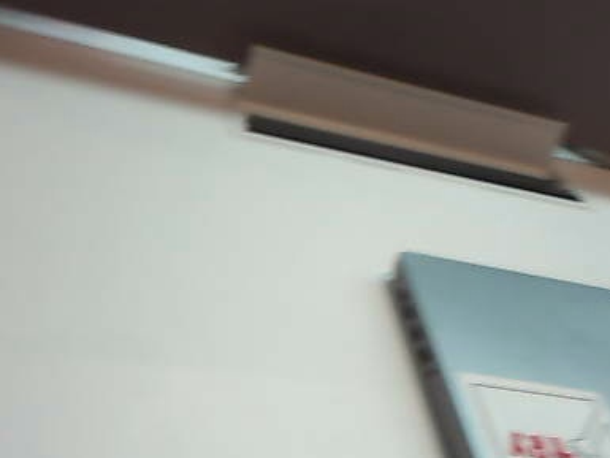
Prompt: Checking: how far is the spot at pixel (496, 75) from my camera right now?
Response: Seen from the camera, the spot at pixel (496, 75) lies at a depth of 79.4 centimetres.

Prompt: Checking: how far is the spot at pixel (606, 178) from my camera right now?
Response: Seen from the camera, the spot at pixel (606, 178) lies at a depth of 85.8 centimetres.

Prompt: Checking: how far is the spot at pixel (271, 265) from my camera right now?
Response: Seen from the camera, the spot at pixel (271, 265) lies at a depth of 47.0 centimetres.

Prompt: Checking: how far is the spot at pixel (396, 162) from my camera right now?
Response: Seen from the camera, the spot at pixel (396, 162) lies at a depth of 70.7 centimetres.

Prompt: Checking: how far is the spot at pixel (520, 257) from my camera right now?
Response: Seen from the camera, the spot at pixel (520, 257) lies at a depth of 58.8 centimetres.

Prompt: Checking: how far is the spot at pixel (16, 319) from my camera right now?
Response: Seen from the camera, the spot at pixel (16, 319) lies at a depth of 36.2 centimetres.

